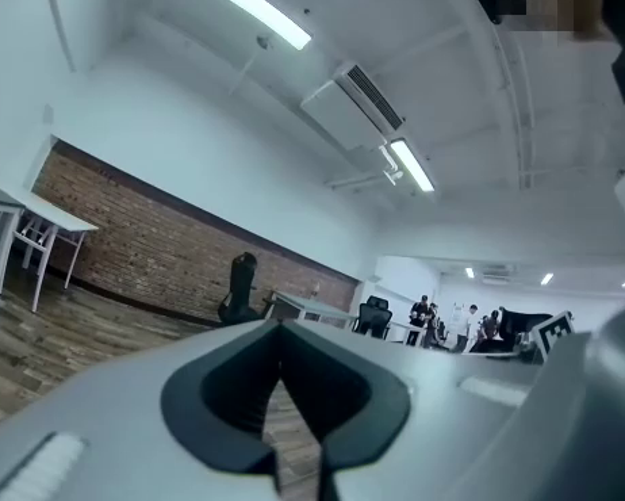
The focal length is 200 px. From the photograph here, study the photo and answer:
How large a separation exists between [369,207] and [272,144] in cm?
230.5

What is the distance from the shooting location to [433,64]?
1406mm

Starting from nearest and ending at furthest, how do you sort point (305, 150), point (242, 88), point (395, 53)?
point (395, 53), point (242, 88), point (305, 150)

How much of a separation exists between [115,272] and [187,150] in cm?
151.4

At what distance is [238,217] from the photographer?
7.455 feet

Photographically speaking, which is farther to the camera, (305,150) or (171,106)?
(305,150)

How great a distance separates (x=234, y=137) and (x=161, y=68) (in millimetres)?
1227

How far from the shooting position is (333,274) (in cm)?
358.0

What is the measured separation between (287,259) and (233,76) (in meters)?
2.48

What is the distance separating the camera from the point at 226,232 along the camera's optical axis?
7.513 ft

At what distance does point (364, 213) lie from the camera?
384.9cm

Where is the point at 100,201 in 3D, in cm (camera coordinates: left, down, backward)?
(206.5, -43.1, -134.1)

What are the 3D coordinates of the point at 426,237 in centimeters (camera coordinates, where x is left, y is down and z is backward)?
(-192.0, -17.8, -331.4)

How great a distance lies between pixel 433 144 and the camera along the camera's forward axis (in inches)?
94.91

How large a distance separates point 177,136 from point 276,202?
1434 millimetres

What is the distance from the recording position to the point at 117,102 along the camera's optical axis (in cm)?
115.6

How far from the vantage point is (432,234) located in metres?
3.26

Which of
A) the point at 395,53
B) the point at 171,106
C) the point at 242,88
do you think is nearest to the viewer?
the point at 395,53

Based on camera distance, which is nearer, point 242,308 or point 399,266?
point 242,308

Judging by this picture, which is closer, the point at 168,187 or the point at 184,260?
the point at 168,187

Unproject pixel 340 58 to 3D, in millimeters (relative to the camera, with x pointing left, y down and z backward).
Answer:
(-345, -1817, -1500)

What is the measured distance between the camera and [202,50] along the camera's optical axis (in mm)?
1377

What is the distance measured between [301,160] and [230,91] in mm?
1331
